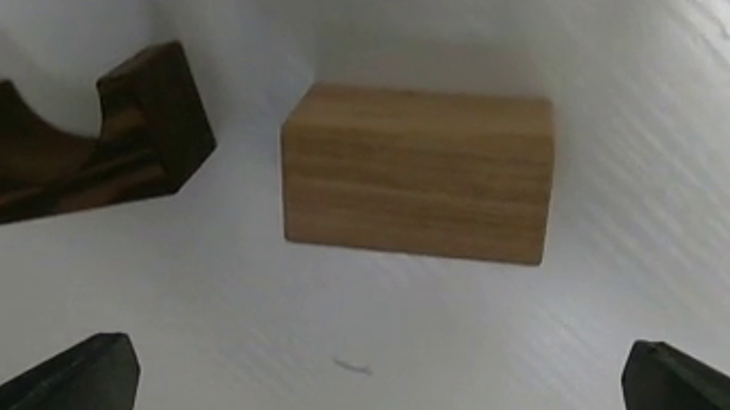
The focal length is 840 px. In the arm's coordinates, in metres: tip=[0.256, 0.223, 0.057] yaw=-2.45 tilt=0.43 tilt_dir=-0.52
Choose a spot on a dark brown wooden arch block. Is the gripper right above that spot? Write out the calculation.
Dark brown wooden arch block: pixel (11, 169)
Spot straight below the gripper: (407, 241)
Gap right in the image ≈ -0.096 m
Gap up in the image ≈ 0.011 m
Image right, in the arm's axes = (cos(yaw), sin(yaw)) = (cos(-2.45), sin(-2.45)) = (-0.770, -0.638)
Image up, in the arm's axes = (-sin(yaw), cos(yaw)) = (0.638, -0.770)
Move = gap right * image right + gap up * image up = -0.096 * (-0.770, -0.638) + 0.011 * (0.638, -0.770) = (0.081, 0.053) m
Goal = tip + move = (0.256, 0.223) + (0.081, 0.053) = (0.337, 0.276) m
Length of the move = sqrt(0.081^2 + 0.053^2) = 0.097 m
Lined up (within 0.02 m)? 0.097 >= 0.02, so no
